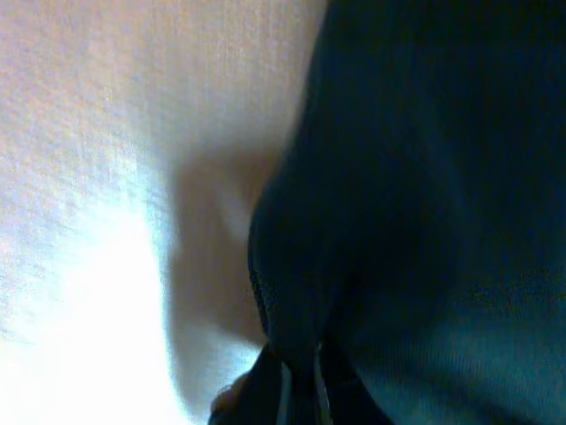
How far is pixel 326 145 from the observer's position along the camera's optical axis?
8.5 centimetres

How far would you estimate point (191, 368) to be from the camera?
0.10m

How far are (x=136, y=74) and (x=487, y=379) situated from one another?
0.11m

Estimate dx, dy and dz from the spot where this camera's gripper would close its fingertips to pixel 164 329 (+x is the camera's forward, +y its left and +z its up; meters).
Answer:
(0.000, 0.033, 0.005)

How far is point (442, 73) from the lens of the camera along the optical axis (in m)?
0.08

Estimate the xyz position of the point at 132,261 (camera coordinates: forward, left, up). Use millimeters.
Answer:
(91, 35, -11)

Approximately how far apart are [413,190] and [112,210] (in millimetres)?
69

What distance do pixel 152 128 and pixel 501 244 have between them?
0.281ft

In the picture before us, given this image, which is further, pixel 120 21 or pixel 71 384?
pixel 71 384

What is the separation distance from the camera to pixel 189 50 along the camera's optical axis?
80mm

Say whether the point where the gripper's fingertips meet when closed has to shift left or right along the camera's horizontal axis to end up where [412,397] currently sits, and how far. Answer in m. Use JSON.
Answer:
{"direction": "right", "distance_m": 0.031}

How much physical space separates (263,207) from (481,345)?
0.219ft

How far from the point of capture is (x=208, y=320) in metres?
0.10

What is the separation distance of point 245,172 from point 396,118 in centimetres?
3.5

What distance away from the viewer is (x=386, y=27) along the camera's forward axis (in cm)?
7.9

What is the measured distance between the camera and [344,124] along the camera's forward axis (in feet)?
0.28

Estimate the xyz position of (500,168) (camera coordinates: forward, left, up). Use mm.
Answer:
(86, -51, 10)

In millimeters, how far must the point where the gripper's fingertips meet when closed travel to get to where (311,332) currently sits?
6

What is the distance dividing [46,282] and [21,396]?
3.3 cm

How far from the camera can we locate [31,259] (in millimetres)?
91

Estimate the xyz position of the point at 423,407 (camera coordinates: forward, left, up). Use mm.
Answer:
(102, -39, -54)

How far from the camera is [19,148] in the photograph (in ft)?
0.28
